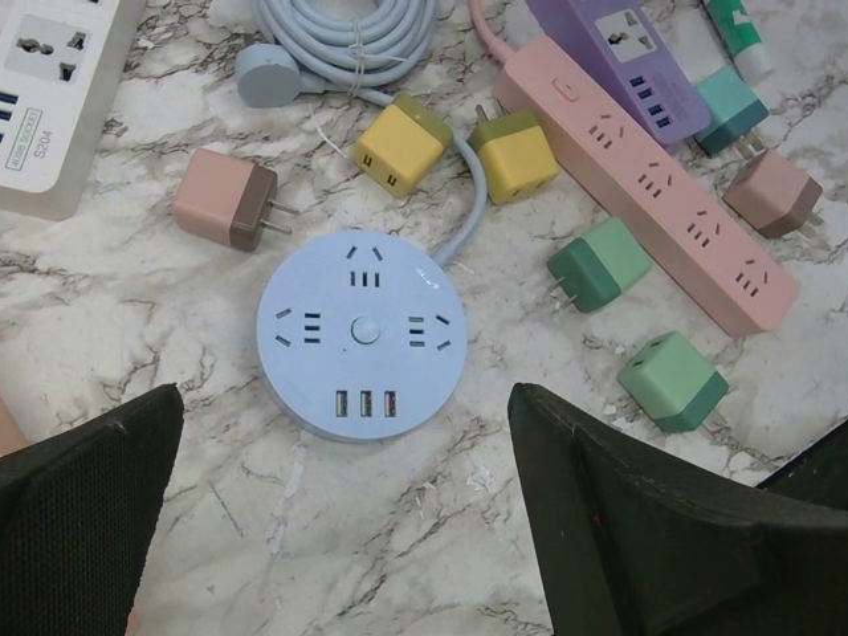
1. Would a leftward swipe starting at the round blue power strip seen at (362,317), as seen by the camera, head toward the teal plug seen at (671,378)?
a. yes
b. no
b. no
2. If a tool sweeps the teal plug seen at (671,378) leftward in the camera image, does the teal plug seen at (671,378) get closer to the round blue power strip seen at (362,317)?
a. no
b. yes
b. yes
